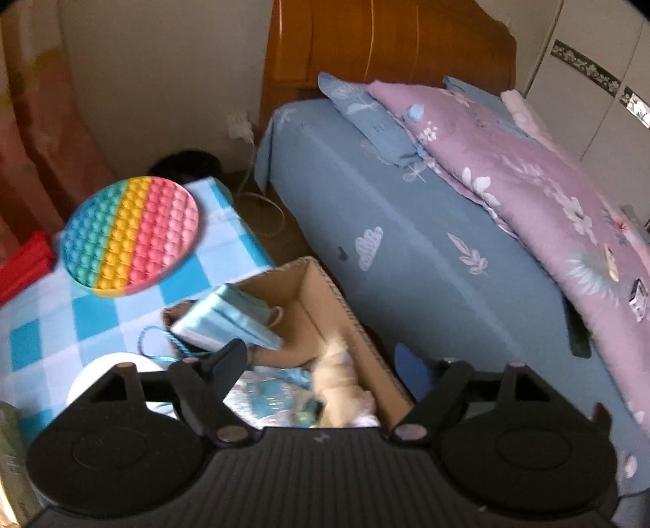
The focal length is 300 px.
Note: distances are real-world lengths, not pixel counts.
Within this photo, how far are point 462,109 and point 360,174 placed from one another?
45.7 centimetres

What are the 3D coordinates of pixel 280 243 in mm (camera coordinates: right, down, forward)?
(-147, -104, 1068)

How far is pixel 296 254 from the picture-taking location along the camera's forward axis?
3.429 ft

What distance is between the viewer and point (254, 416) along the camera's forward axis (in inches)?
7.31

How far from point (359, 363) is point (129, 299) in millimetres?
248

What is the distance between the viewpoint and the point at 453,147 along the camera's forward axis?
2.226 feet

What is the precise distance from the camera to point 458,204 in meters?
0.692

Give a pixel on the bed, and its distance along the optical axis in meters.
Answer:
[406,227], 0.615 meters

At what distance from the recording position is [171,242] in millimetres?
324

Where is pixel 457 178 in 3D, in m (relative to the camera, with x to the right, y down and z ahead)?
(0.348, -0.243, 0.699)

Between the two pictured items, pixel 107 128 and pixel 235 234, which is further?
pixel 107 128

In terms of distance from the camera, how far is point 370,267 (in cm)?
73.5

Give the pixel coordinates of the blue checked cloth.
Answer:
(48,325)

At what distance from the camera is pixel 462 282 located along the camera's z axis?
0.545 metres

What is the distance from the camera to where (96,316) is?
25.8cm

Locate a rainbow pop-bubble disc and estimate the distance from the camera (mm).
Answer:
(132, 235), 317 mm

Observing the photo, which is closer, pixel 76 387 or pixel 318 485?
pixel 318 485

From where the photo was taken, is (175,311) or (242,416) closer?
(242,416)

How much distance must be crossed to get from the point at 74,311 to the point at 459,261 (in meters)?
0.647

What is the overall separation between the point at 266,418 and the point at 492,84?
6.568 feet
